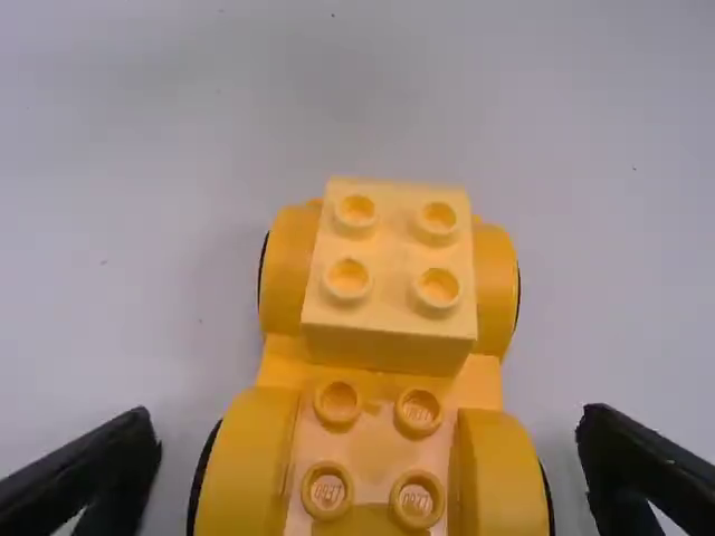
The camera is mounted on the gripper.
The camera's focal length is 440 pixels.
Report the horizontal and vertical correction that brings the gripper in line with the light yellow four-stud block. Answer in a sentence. Aiming the tool tip at the light yellow four-stud block without moving forward requires 0.2 in right and 1.4 in up.
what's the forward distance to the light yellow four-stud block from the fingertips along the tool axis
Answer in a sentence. In the pointing direction, the distance still to close between the jaws and the light yellow four-stud block is 0.3 in.
